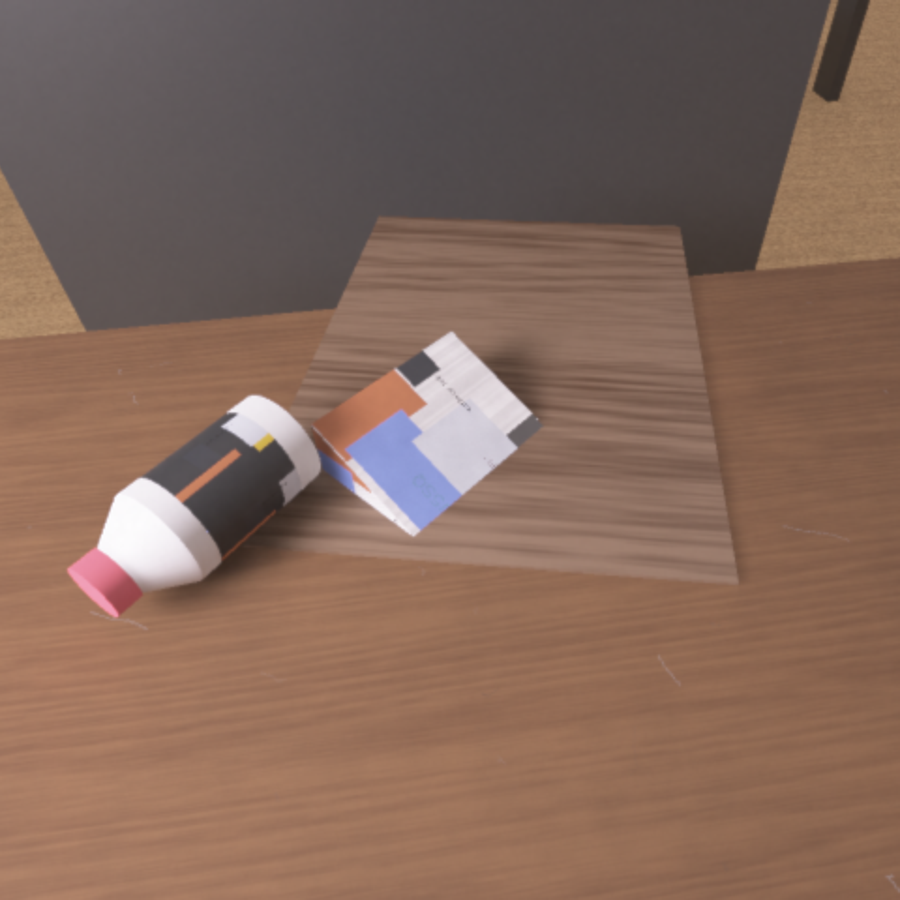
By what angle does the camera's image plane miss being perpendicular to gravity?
approx. 45°
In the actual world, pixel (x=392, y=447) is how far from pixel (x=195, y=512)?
approx. 10.8 cm
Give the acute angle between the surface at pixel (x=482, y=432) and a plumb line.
approx. 65°
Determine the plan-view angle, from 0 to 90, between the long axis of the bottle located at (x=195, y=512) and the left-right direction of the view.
approx. 54°
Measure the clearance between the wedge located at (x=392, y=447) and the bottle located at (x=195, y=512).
approx. 0.9 cm
